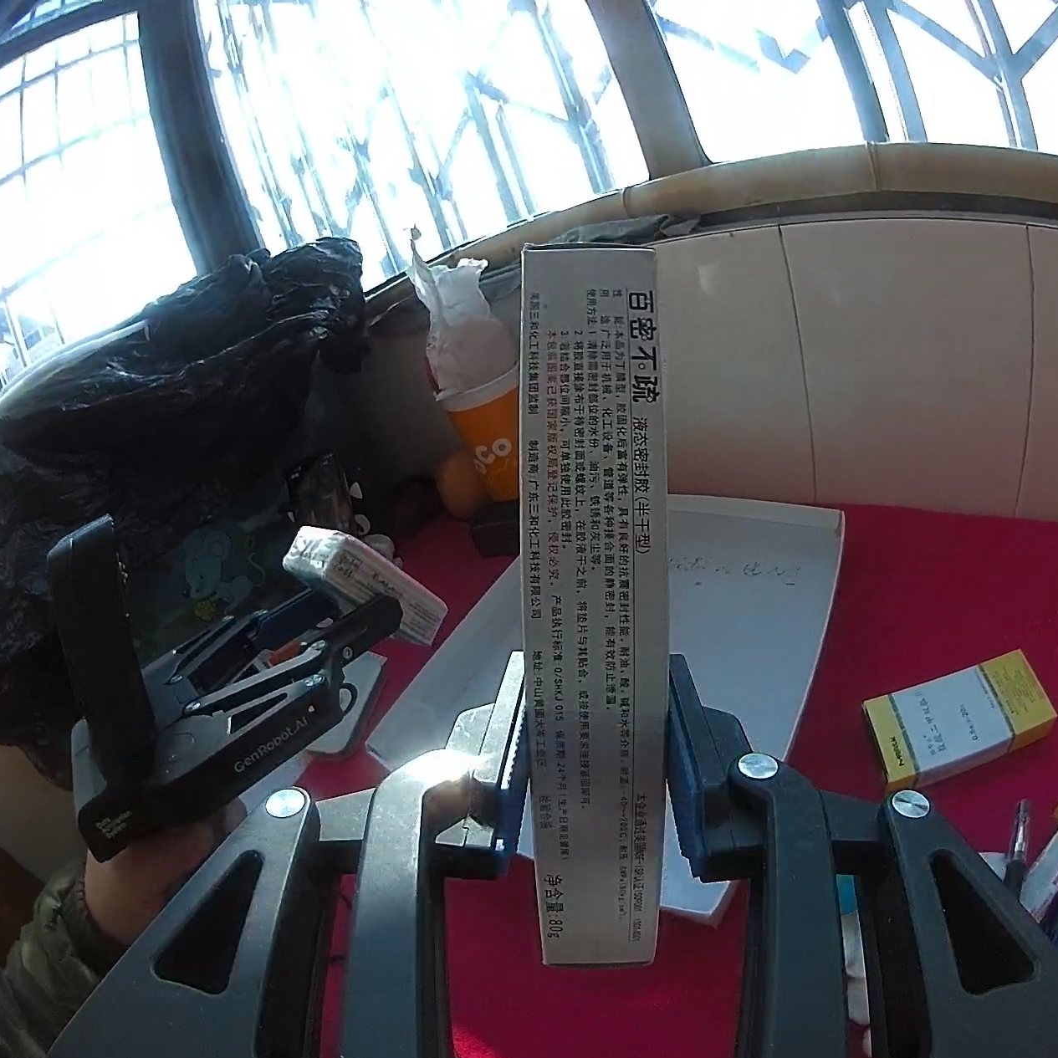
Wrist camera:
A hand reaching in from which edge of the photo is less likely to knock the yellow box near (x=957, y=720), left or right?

left

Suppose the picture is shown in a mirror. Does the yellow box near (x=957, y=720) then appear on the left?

yes

